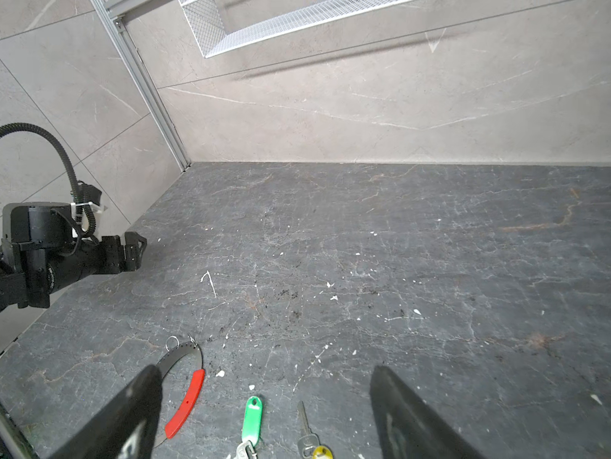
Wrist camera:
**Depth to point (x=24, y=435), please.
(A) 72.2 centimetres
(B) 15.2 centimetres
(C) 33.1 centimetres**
C

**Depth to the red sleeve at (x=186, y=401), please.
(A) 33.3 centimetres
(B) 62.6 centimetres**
A

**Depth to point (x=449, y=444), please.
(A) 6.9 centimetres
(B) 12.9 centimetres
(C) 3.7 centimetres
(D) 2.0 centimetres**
A

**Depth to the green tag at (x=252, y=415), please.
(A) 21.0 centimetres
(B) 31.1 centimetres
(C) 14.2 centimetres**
B

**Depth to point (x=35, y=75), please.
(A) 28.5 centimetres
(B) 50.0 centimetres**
B

